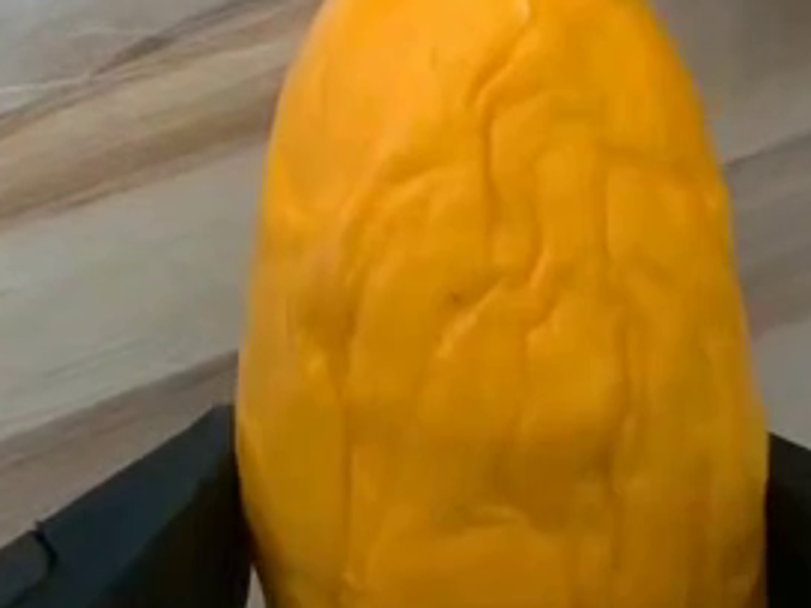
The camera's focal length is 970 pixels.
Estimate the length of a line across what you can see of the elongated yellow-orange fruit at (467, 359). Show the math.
True size ≈ 4.4 cm
Edge pixels: (240, 359), (752, 359)
Size in the image = 752 − 240 = 512 px
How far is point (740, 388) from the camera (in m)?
0.082
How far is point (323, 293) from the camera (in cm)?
7.8
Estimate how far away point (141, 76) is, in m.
0.136
